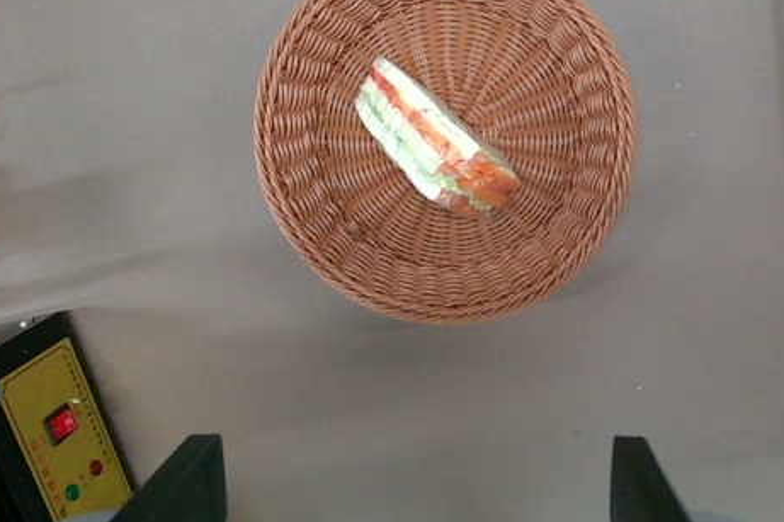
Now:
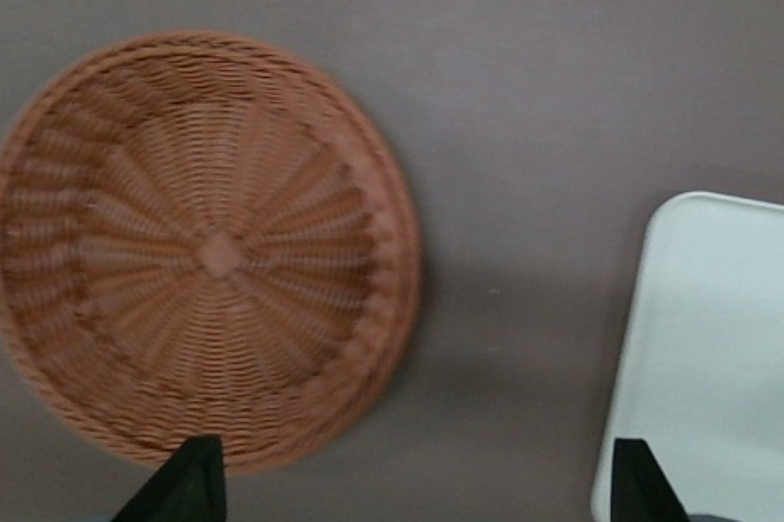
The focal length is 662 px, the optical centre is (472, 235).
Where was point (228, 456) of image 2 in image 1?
[519, 293]
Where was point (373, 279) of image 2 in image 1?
[582, 110]
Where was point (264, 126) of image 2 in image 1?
[446, 18]
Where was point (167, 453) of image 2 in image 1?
[475, 307]
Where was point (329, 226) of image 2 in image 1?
[528, 81]
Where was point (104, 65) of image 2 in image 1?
[313, 10]
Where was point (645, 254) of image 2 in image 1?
out of view
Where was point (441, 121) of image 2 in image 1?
out of view
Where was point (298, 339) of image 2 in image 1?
[535, 184]
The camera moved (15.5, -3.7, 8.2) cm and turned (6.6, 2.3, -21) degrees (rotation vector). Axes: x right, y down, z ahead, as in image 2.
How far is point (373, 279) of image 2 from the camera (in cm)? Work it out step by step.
Match in image 1: (582, 110)
Lens distortion: small
Without the rotation = (582, 110) rotated by (-6.6, -2.3, 21) degrees = (577, 228)
Disparity in x = 577 - 373 = 204 px
Pixels from centre = 577 - 472 = 105 px
Depth = (focal length * move right - pixels from centre * move ahead) / disparity = (662 * 15.5 - 105 * 8.2) / 204 = (10261 - 861) / 204 = 9400 / 204 = 46.1 cm
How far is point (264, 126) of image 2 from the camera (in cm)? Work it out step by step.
Match in image 1: (446, 18)
Lens distortion: small
Without the rotation = (446, 18) rotated by (-6.6, -2.3, 21) degrees = (485, 98)
Disparity in x = 485 - 264 = 221 px
Pixels from centre = 485 - 472 = 13 px
Depth = (focal length * move right - pixels from centre * move ahead) / disparity = (662 * 15.5 - 13 * 8.2) / 221 = (10261 - 106.6) / 221 = 10154.4 / 221 = 45.9 cm
